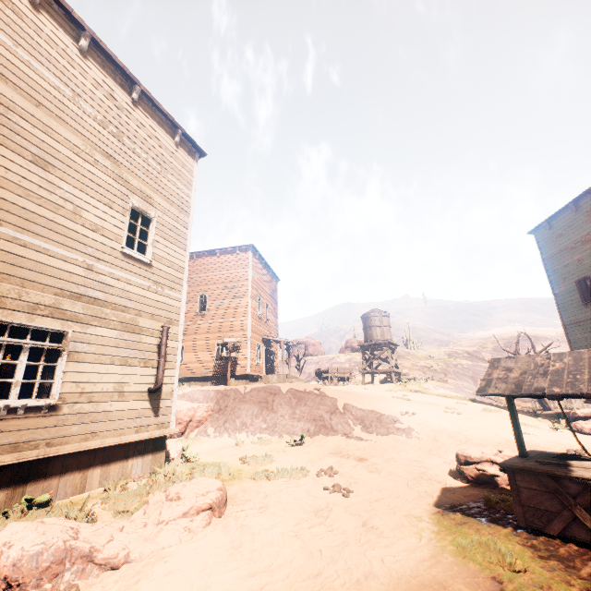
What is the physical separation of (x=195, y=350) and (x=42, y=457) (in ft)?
56.6

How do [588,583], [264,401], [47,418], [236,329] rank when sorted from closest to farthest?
[588,583]
[47,418]
[264,401]
[236,329]

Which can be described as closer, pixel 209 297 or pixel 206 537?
pixel 206 537

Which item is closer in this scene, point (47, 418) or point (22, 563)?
point (22, 563)

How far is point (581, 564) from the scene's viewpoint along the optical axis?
328cm

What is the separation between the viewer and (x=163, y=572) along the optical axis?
3.42 meters

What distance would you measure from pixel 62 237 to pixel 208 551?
22.1 feet

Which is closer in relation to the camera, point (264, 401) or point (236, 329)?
point (264, 401)

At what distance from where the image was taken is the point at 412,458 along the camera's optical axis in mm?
8461

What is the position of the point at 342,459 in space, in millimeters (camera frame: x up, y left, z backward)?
(-4815, -1370, -8680)

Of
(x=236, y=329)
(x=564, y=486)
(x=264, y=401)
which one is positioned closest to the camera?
(x=564, y=486)

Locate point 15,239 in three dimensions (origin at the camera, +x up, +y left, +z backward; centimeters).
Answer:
(109, 548, -577)

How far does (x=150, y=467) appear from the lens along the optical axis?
793 centimetres

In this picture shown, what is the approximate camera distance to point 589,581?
9.89 ft

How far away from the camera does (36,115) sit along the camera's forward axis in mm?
6453

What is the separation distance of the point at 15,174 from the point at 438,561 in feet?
31.1

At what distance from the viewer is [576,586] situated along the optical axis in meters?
2.92

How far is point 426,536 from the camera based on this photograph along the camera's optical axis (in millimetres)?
3994

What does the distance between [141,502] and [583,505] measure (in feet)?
22.7

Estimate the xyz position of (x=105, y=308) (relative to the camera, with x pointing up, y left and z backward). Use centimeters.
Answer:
(-33, 468, -729)

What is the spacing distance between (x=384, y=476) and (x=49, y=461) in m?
7.11

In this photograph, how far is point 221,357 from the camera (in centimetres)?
2903

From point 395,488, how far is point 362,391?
1559cm
